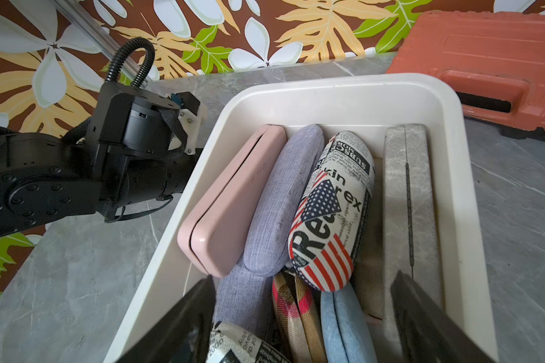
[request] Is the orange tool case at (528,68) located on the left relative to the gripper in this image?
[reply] no
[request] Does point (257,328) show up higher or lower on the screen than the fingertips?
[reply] lower
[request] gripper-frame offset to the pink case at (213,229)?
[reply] left: 6.8 cm, down: 3.5 cm, forward: 7.5 cm
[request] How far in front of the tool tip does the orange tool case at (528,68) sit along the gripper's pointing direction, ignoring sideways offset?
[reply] 26.2 cm
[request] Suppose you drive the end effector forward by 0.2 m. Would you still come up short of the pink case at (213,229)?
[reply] no
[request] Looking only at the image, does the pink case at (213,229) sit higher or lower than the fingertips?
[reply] higher
